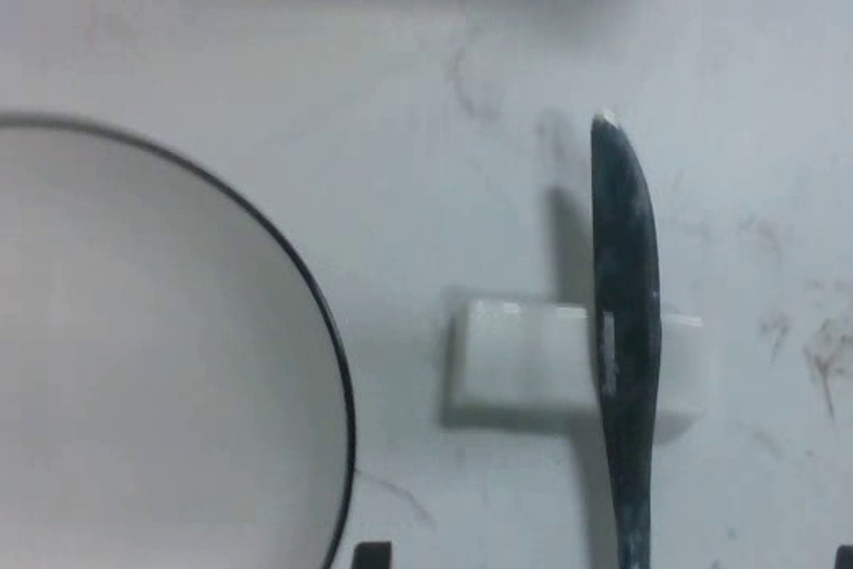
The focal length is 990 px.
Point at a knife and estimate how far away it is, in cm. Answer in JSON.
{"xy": [623, 213], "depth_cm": 27.2}
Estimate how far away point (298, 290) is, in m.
0.27
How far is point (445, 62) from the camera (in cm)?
30.1
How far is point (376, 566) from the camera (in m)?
0.16
